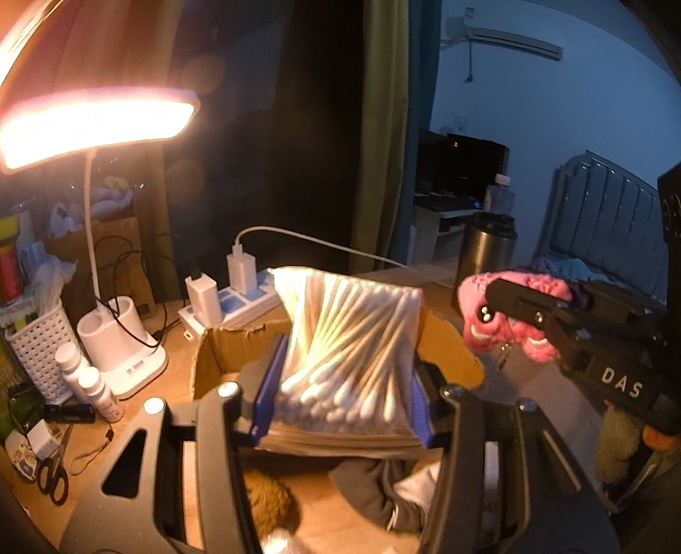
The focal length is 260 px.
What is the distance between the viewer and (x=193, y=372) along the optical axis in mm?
191

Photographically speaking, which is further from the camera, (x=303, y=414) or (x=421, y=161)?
(x=421, y=161)

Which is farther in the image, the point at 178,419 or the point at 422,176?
the point at 422,176

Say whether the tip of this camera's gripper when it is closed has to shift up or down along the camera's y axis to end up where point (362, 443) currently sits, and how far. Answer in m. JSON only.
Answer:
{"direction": "down", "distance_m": 0.034}

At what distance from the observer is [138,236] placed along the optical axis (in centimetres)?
27.0

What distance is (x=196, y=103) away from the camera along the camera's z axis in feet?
0.47

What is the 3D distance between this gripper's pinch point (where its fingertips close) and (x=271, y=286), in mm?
300

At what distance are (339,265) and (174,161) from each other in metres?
0.71

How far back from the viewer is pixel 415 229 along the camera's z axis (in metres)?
1.19

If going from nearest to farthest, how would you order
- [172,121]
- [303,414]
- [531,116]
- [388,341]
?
[303,414] < [388,341] < [172,121] < [531,116]

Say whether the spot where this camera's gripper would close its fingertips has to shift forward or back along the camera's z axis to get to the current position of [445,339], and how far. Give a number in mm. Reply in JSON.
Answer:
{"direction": "forward", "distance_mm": 145}

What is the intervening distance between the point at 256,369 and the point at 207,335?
0.18 metres

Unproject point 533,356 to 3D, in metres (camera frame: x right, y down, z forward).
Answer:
(0.111, 0.046, 0.113)

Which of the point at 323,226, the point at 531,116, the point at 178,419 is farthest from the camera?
the point at 531,116

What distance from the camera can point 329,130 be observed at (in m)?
0.80

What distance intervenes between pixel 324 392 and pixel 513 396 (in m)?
0.30

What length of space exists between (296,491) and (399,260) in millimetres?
1049

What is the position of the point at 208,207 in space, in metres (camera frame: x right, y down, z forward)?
(-0.328, -0.170, 0.584)

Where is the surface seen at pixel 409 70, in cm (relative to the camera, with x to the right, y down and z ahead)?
(27.6, -80.1, 75.9)

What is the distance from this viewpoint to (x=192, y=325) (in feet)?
0.99

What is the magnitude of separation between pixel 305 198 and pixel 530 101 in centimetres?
187.8

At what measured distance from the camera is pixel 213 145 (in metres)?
0.54

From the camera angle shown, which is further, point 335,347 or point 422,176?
point 422,176

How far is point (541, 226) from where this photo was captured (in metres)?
1.51

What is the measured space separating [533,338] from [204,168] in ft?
2.25

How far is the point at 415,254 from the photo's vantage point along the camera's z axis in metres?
1.24

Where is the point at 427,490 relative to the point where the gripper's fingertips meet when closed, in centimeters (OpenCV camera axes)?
(7.0, 13.5, 1.4)
